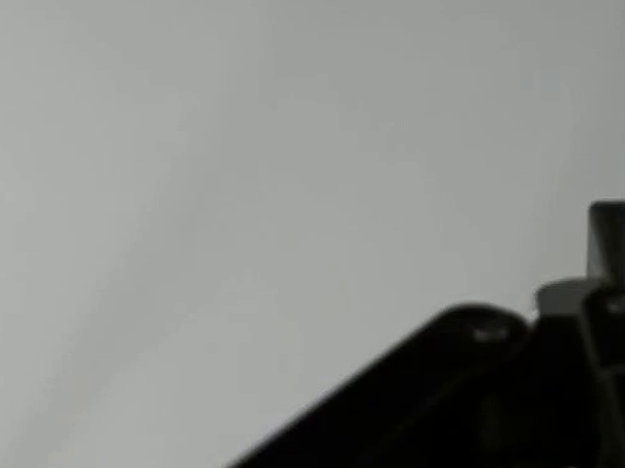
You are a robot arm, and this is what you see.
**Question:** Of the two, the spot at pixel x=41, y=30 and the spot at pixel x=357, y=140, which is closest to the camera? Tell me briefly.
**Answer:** The spot at pixel x=357, y=140 sits closer.

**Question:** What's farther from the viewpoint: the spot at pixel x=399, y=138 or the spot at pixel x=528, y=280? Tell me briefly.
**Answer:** Looks like the spot at pixel x=399, y=138.

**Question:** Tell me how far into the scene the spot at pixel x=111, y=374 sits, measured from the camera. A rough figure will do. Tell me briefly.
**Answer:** 10 in, roughly.

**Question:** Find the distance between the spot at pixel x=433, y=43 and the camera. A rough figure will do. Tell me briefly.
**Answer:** It's about 12 in away.

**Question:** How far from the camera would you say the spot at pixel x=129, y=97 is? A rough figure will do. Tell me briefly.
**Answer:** Roughly 12 in from the viewpoint.

